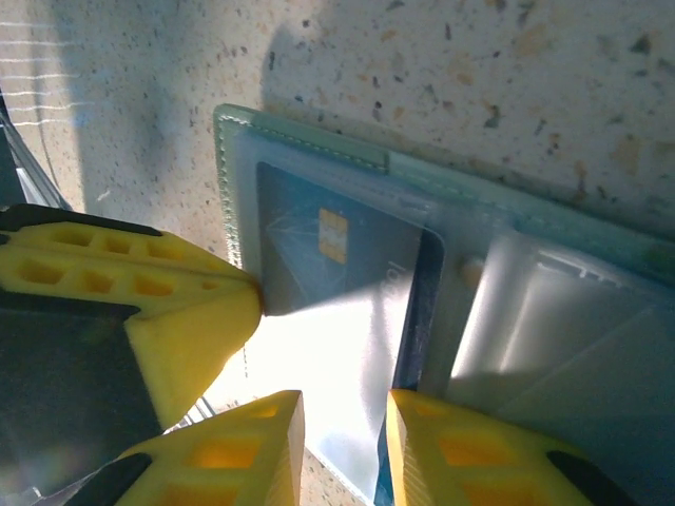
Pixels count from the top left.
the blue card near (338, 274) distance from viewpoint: 10 cm
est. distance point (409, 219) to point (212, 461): 6 cm
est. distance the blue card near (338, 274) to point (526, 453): 5 cm
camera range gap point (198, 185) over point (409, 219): 7 cm
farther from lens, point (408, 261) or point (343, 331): point (343, 331)
